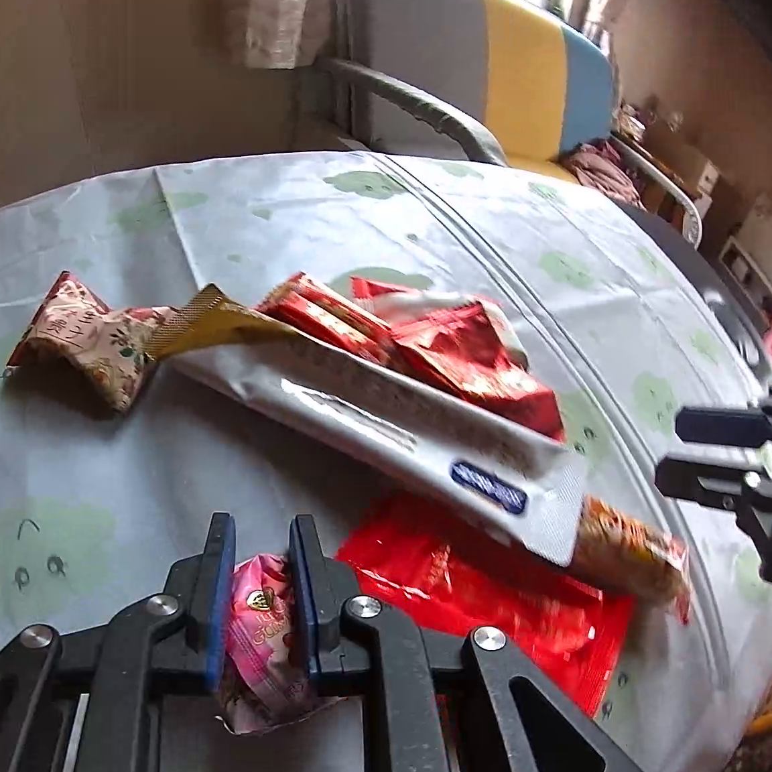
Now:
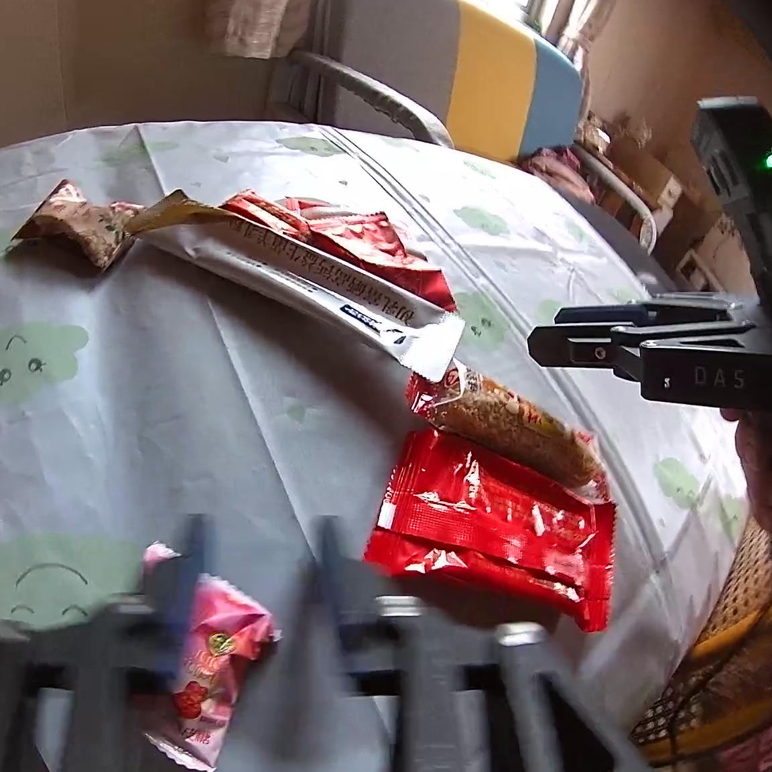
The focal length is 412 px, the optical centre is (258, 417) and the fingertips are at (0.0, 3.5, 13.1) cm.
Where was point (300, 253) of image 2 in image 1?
[391, 390]
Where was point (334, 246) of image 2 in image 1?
[425, 365]
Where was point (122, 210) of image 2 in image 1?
[140, 320]
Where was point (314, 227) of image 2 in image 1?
[398, 337]
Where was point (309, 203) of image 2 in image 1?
[380, 285]
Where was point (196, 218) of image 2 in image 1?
[242, 336]
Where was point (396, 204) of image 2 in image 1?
[475, 262]
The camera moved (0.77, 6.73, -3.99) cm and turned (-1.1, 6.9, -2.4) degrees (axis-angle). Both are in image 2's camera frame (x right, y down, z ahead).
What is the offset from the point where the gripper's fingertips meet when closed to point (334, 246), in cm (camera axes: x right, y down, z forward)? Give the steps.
Match in image 1: (425, 365)
Lens distortion: too large to triangulate
Depth by eye ≈ 19.4 cm
Right of the camera ≈ 3.9 cm
Down from the camera ≈ -8.7 cm
Offset = (right, down, depth) - fingertips = (3.9, -8.7, 19.4) - (0.0, 3.5, 13.1) = (3.9, -12.2, 6.3) cm
Between the fingers? no
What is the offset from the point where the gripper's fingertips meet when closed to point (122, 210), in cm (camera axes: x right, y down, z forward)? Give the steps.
Match in image 1: (140, 320)
Lens distortion: too large to triangulate
Depth by eye ≈ 19.5 cm
Right of the camera ≈ -7.4 cm
Down from the camera ≈ -11.3 cm
Offset = (right, down, depth) - fingertips = (-7.4, -11.3, 19.5) - (0.0, 3.5, 13.1) = (-7.4, -14.8, 6.4) cm
Between the fingers? no
